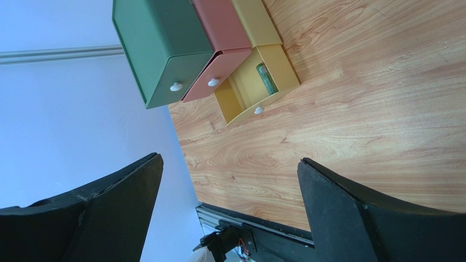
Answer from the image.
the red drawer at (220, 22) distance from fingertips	27.7 cm
